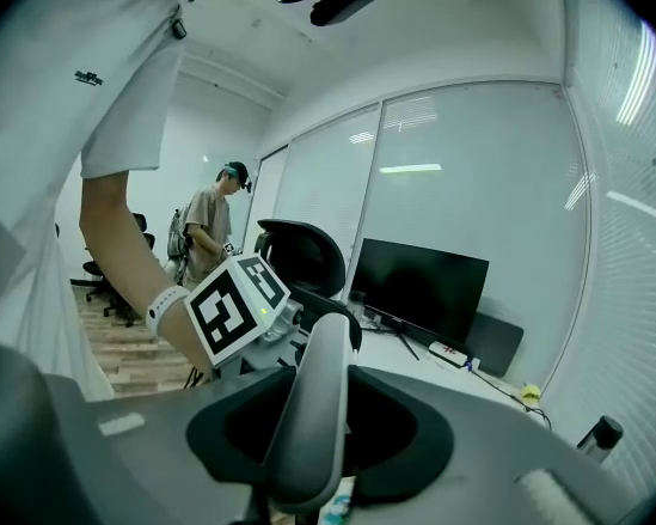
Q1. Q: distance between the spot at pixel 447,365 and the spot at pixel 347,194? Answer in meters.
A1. 1.197 m.

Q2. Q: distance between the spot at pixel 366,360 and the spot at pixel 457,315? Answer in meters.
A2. 0.417 m.

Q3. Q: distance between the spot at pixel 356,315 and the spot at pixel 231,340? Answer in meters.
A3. 0.757 m.

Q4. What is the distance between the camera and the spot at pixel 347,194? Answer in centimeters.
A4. 128.9 cm.

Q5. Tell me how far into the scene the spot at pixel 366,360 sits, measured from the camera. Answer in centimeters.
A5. 59.5 cm.

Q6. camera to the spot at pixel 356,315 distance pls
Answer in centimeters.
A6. 82.2 cm.

